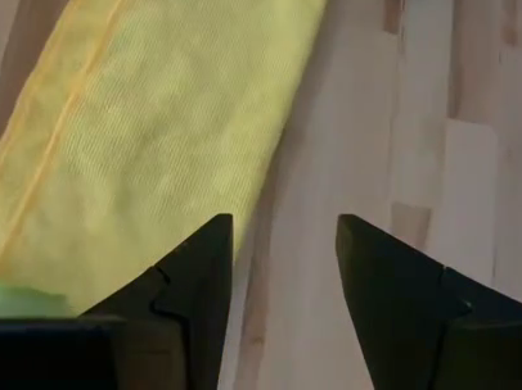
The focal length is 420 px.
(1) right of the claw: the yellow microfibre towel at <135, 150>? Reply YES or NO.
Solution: NO
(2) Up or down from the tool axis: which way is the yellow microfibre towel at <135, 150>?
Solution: down
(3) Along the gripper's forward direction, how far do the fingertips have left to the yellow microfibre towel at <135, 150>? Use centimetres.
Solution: 15.6
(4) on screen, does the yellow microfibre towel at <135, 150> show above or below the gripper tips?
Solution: above
